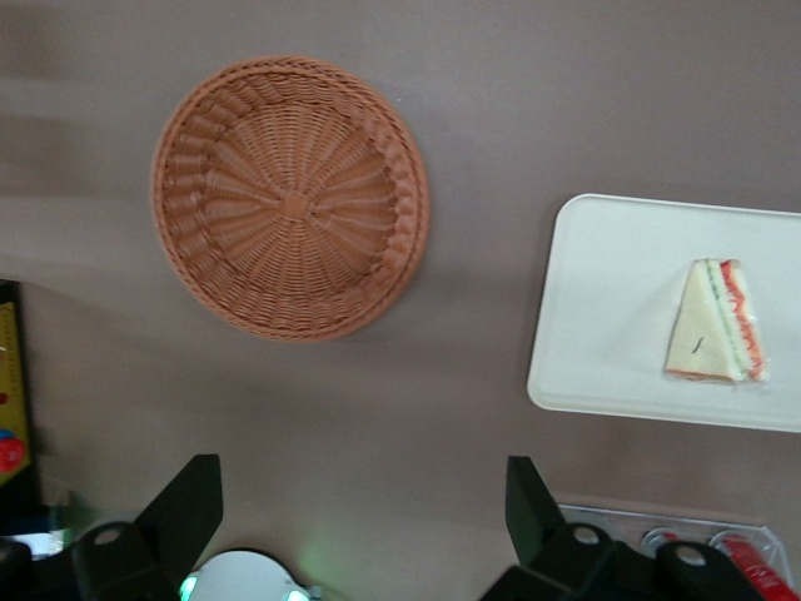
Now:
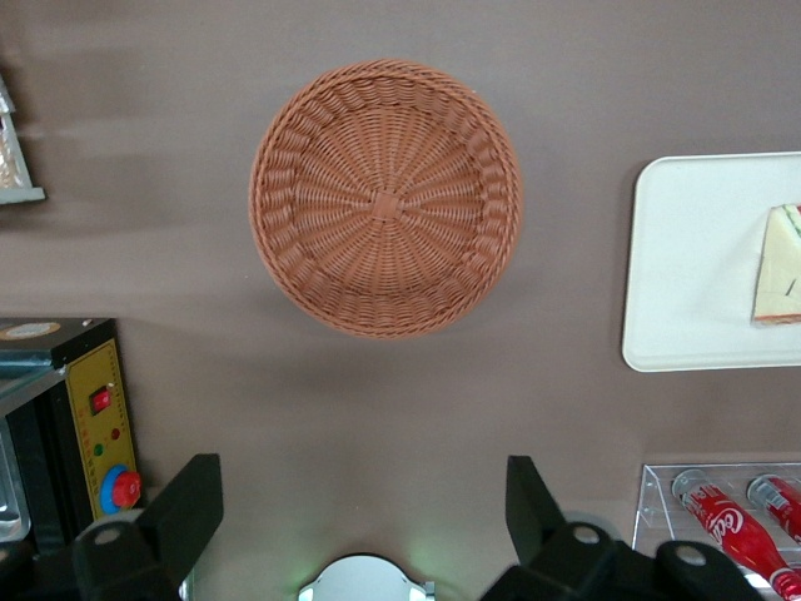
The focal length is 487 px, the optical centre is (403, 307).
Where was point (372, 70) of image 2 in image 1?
[285, 65]
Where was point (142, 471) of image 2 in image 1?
[33, 438]
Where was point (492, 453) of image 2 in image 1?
[391, 467]
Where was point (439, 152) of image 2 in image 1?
[355, 158]
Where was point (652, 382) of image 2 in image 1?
[556, 421]
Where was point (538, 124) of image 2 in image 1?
[462, 142]
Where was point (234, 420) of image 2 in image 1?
[132, 399]
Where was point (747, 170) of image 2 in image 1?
[673, 219]
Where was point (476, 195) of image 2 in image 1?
[389, 207]
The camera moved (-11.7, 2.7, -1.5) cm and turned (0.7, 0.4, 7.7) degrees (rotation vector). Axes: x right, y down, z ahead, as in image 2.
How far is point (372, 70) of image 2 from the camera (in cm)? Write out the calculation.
Match in image 1: (285, 65)
Lens distortion: small
With the camera's turn undone = (285, 65) rotated by (-0.7, -0.4, -7.7) degrees = (251, 90)
Disparity in x = 251 − 372 = -121 px
Pixels from centre = 251 − 403 = -152 px
Depth = (focal length × move right − pixels from centre × move ahead) / disparity = (487 × (-11.7) − (-152) × (-1.5)) / (-121) = (-5697.9 − 228) / (-121) = -5925.9 / (-121) = 49.0 cm
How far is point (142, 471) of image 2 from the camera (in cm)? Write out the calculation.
Match in image 1: (33, 438)
Lens distortion: small
With the camera's turn undone = (33, 438) rotated by (-0.7, -0.4, -7.7) degrees = (48, 494)
Disparity in x = 48 − 142 = -94 px
Pixels from centre = 48 − 403 = -355 px
Depth = (focal length × move right − pixels from centre × move ahead) / disparity = (487 × (-11.7) − (-355) × (-1.5)) / (-94) = (-5697.9 − 532.5) / (-94) = -6230.4 / (-94) = 66.3 cm
